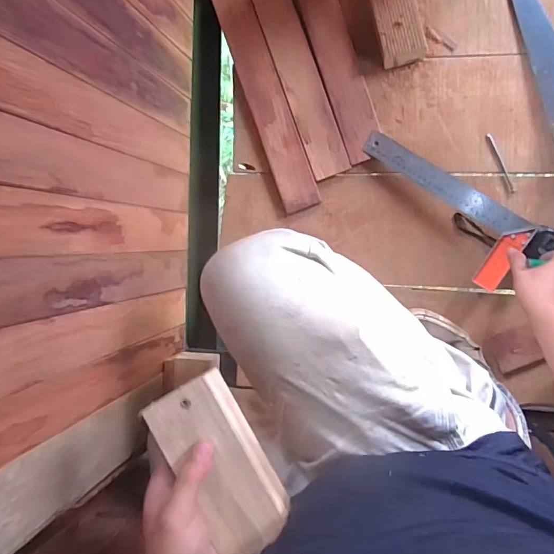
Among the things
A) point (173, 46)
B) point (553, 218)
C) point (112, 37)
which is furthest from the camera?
point (173, 46)

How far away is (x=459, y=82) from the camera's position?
0.64m

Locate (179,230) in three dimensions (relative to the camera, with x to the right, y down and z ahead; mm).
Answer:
(-159, -82, 741)

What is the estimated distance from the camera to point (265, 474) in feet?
1.24

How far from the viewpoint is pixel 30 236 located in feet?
1.49

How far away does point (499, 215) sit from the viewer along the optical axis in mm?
610

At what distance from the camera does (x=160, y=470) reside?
39.3 centimetres

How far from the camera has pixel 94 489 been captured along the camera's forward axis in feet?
1.91

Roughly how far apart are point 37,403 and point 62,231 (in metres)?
0.18

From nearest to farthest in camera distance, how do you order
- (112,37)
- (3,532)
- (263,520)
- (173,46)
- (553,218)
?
(263,520) → (3,532) → (112,37) → (553,218) → (173,46)

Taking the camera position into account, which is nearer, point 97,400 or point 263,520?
point 263,520

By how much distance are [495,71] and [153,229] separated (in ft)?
1.98

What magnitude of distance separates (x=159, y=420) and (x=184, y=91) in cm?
55.7

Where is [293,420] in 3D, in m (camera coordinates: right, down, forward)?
(0.020, 0.143, 0.425)

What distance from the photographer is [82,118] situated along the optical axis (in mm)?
510

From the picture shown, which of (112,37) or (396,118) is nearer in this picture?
(112,37)

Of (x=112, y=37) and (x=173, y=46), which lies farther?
(x=173, y=46)

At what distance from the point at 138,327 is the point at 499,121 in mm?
653

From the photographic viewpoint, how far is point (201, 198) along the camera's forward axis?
915 mm

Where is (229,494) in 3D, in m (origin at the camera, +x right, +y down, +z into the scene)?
(-0.037, 0.184, 0.370)

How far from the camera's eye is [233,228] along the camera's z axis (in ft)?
2.50

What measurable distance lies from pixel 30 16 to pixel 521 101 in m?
0.66

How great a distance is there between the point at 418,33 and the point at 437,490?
2.088ft
